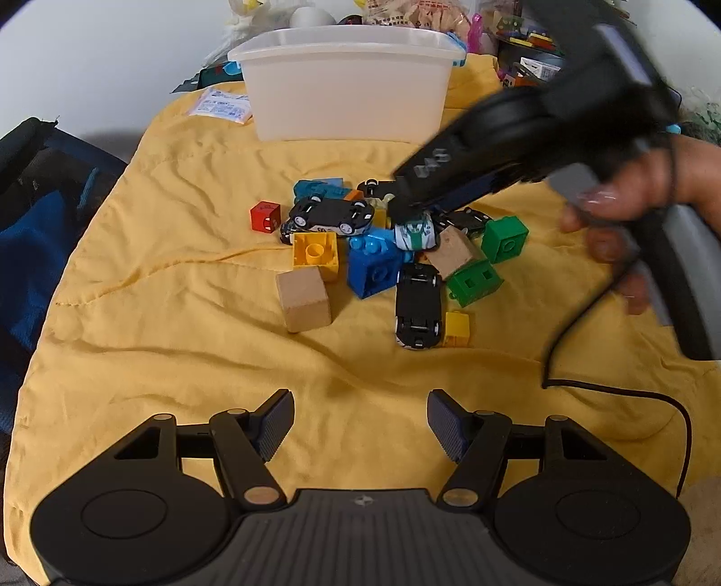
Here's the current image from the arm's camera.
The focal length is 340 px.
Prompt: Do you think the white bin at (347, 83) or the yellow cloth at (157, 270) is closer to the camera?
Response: yellow cloth

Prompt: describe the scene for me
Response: A wrist or gripper camera looks over a table with a wrinkled yellow cloth, with two black gripper fingers at the bottom. Colored blocks and small toy cars are piled in the middle, in front of a pale plastic bin. A hand holds a second, blurry black and grey gripper on the right, and there is clutter in the background.

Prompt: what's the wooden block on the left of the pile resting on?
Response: the yellow cloth

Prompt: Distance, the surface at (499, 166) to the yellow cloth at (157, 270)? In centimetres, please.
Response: 26.5

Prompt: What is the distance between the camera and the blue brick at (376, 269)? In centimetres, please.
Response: 23.0

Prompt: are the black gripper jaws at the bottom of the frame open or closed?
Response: open

